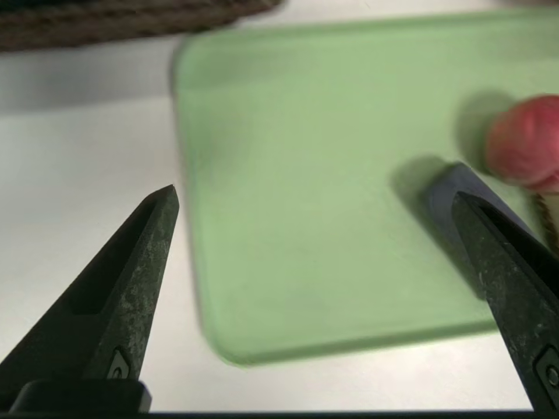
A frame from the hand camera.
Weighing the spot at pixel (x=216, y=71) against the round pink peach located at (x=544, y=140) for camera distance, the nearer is the round pink peach located at (x=544, y=140).
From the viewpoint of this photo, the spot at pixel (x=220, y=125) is 308 mm away.
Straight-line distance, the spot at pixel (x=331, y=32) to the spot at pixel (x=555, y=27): 198 mm.
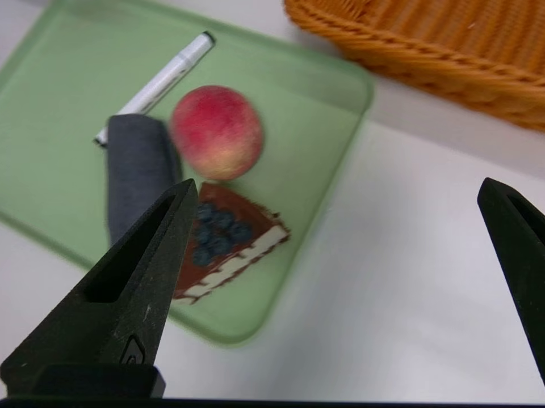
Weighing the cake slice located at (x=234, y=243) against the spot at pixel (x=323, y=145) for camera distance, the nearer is the cake slice located at (x=234, y=243).
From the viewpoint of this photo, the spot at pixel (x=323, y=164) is 318 mm away.
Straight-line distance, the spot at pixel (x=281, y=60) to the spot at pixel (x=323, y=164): 117 mm.
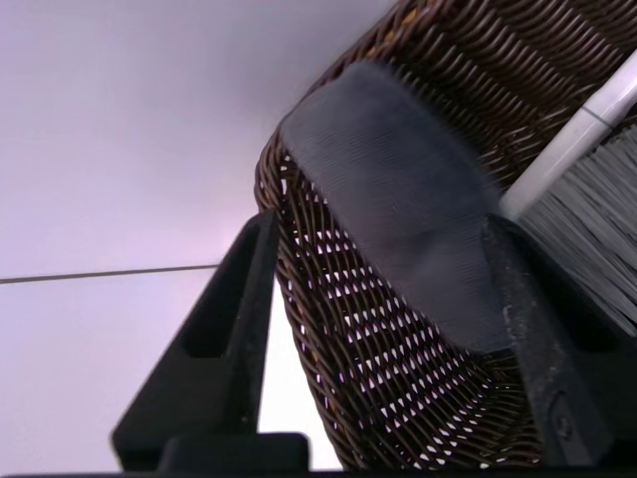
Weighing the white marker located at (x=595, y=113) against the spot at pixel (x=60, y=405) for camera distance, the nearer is the white marker located at (x=595, y=113).
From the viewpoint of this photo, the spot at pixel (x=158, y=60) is 171 mm away.
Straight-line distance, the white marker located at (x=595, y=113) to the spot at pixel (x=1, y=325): 409 mm.
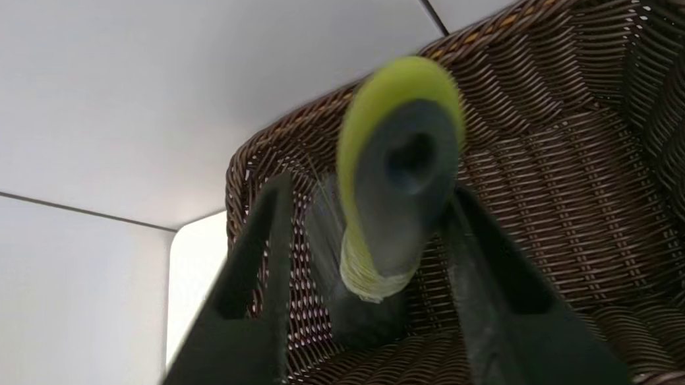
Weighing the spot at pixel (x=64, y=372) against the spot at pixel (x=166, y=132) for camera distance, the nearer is the spot at pixel (x=166, y=132).
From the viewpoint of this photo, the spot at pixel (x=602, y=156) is 277 mm away.
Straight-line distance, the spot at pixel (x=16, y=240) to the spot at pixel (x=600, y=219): 489 mm.
